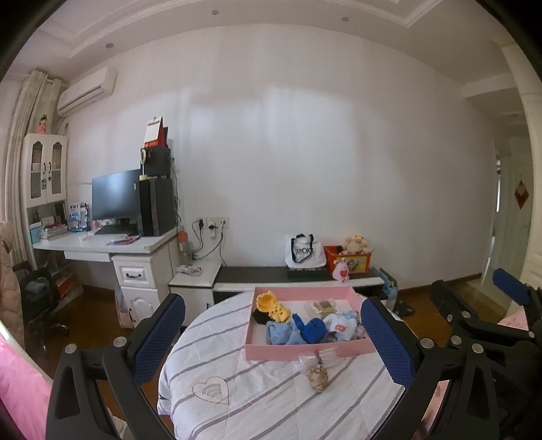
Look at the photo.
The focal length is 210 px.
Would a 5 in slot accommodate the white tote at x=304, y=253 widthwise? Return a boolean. False
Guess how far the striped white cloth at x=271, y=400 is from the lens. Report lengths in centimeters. Approx. 28.8 cm.
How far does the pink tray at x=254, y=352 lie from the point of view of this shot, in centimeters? Approx. 36.3 cm.
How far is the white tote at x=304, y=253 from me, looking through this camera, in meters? Approx. 1.498 m.
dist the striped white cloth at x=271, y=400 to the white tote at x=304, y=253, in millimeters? Approx. 1244 mm.
